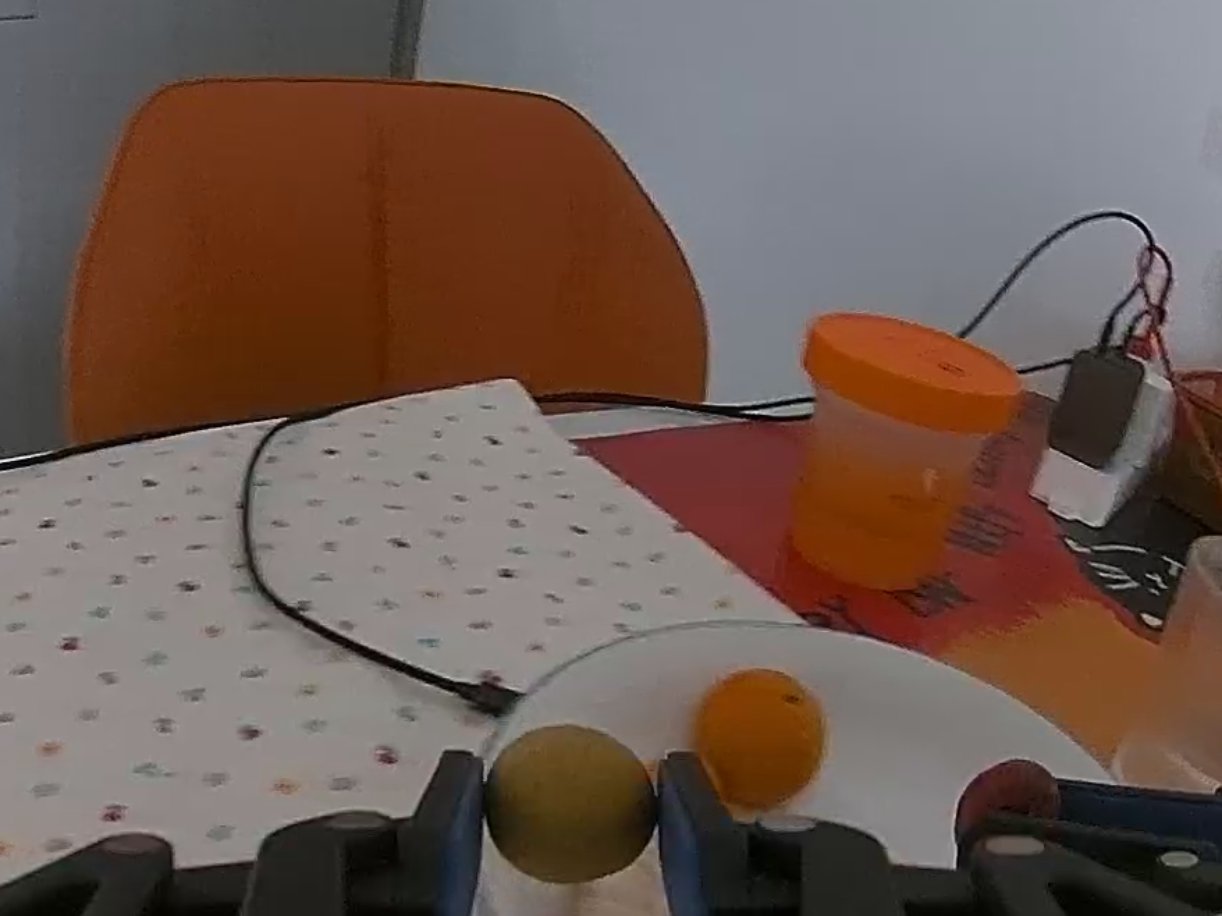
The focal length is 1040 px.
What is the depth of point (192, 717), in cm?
30.6
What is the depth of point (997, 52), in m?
0.778
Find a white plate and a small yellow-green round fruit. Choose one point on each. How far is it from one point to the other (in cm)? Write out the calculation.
White plate: pixel (923, 700), depth: about 32.6 cm
Small yellow-green round fruit: pixel (568, 802), depth: about 14.2 cm
Offset in the image plane: about 11.6 cm
Depth offset = 32.6 - 14.2 = 18.4 cm
Straight-line distance = sqrt(offset in the image plane^2 + depth offset^2) = sqrt(11.6^2 + 18.4^2) = 21.8 cm
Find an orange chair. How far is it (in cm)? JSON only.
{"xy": [379, 258], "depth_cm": 70.3}
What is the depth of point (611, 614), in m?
0.398
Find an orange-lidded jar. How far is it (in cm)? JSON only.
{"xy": [901, 467], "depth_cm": 42.5}
